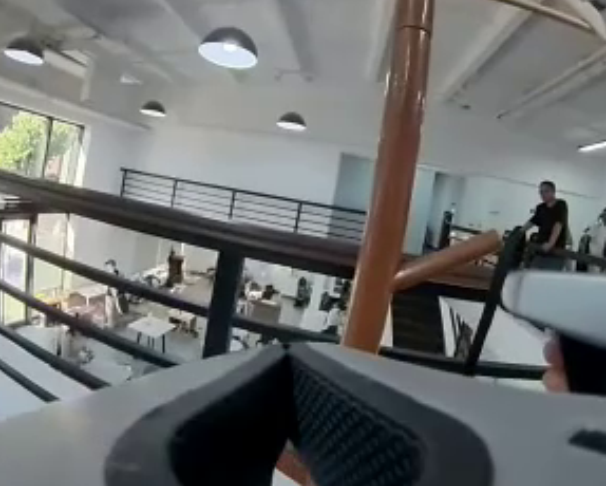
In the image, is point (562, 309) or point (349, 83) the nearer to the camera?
point (562, 309)

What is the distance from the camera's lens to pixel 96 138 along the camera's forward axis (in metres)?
5.259

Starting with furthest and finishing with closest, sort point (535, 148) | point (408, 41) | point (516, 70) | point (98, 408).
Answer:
1. point (535, 148)
2. point (516, 70)
3. point (408, 41)
4. point (98, 408)

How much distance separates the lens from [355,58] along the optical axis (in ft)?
15.185

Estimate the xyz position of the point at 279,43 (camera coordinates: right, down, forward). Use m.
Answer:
(-0.324, -3.050, 4.273)

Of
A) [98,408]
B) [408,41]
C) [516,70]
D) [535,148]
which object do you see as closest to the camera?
[98,408]

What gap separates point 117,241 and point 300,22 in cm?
502.8

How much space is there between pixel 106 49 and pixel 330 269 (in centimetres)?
578.2

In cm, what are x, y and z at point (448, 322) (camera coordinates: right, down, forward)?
(226.4, 127.3, 483.1)

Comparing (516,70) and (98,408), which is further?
(516,70)

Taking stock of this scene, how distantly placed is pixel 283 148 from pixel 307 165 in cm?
54.3

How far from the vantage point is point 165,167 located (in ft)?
19.430

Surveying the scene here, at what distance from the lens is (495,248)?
22.9 centimetres

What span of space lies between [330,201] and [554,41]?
4305 millimetres

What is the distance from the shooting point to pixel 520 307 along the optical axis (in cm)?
13.9

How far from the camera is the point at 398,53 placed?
0.218 meters

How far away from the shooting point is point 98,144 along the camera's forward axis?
17.474 ft

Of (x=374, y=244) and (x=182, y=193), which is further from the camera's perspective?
(x=182, y=193)

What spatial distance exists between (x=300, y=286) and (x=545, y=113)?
223.04 inches

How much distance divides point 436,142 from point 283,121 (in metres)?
2.864

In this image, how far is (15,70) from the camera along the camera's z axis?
3.203m

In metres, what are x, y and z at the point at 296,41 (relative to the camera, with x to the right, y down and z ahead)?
(-0.059, -3.041, 4.220)

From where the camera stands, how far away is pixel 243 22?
3.719m
